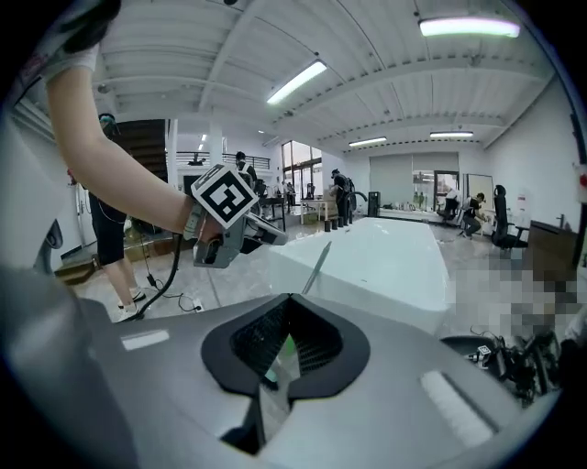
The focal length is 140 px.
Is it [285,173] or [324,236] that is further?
[285,173]

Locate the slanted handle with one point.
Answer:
(316,266)

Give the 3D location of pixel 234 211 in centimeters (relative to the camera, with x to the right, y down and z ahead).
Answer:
(-8.2, -3.1, 18.2)

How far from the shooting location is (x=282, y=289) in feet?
2.07

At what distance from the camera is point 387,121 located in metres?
2.58

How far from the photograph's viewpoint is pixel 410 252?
538 mm

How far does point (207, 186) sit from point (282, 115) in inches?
147.35

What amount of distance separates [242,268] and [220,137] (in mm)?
2644

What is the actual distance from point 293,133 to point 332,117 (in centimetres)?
117.2

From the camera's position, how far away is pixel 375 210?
15.571 ft

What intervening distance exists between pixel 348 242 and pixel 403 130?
15.122 ft

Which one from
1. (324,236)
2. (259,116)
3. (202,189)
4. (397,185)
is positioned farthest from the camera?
(397,185)

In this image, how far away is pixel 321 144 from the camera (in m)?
4.20

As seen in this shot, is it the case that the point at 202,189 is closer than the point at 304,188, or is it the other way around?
the point at 202,189

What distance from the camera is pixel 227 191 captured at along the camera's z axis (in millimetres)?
172

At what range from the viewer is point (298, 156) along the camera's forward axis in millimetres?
4810

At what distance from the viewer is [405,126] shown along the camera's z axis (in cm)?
234.2

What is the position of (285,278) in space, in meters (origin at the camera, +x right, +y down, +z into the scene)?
(-0.035, 0.203, 0.602)
